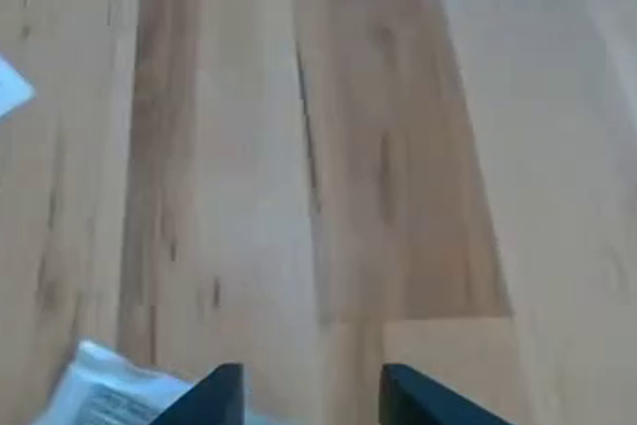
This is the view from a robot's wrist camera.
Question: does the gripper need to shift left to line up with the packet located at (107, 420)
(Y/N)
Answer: Y.

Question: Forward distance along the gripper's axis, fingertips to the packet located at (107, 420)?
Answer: Approx. 0.3 in.

